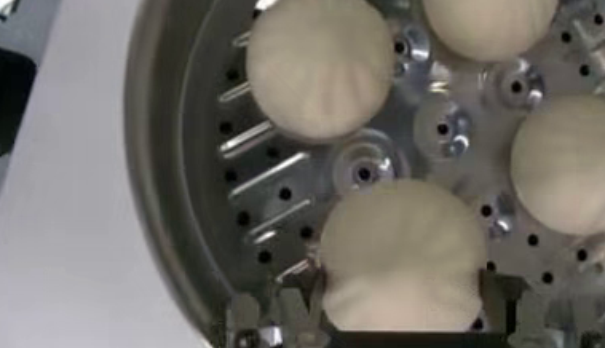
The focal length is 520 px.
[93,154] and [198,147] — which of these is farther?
[93,154]

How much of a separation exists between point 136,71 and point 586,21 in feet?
0.787

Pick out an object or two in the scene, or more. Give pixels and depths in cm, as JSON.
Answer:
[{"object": "others", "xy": [320, 58], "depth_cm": 24.8}]

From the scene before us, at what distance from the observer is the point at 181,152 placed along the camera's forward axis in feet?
0.844

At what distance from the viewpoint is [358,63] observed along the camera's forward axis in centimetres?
25.1

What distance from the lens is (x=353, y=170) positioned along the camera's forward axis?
284mm

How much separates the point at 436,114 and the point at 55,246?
1.021 feet

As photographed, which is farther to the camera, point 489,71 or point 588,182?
point 489,71

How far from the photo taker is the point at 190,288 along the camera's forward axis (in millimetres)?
252

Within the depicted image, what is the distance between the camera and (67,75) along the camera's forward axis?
1.430ft

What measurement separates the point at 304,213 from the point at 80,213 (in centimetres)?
22.5

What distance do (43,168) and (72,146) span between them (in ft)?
0.088

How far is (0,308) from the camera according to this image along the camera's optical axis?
1.399 feet

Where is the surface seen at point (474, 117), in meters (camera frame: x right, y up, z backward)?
(0.097, 0.032, -0.284)

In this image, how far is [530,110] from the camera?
0.909ft

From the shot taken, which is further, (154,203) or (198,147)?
(198,147)

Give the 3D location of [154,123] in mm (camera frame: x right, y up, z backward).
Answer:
(-62, 22, -232)

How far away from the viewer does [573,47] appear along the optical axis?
0.280 metres
